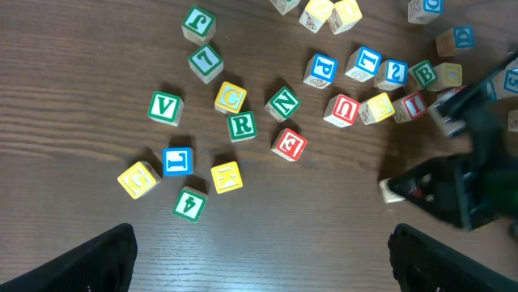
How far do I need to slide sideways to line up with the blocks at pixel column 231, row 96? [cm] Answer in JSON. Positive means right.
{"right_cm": -3}

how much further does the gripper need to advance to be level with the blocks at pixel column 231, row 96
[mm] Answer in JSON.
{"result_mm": 229}

